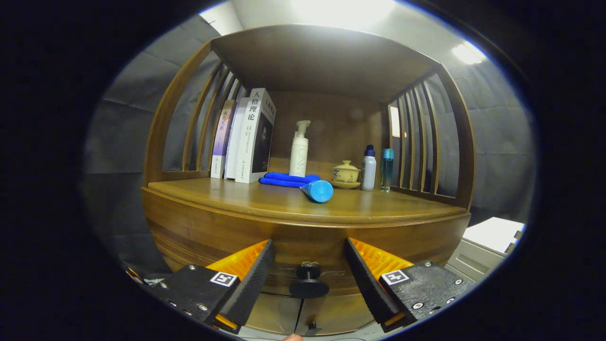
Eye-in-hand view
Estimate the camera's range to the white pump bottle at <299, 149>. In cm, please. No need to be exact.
39
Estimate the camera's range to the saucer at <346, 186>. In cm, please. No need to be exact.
38
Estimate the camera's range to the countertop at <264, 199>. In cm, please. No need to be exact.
20
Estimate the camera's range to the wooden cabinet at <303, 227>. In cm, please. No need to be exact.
15
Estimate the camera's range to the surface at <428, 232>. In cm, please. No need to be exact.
15
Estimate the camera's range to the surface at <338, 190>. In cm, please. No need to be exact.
36
